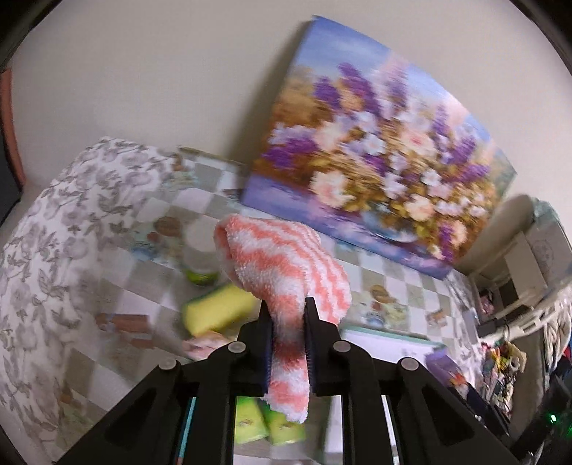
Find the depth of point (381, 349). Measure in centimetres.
34.0
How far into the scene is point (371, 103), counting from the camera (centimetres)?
32.1
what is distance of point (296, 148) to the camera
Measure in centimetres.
37.5
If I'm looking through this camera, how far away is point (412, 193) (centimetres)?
40.4
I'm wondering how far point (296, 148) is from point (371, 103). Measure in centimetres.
15.9
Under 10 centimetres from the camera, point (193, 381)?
Yes.
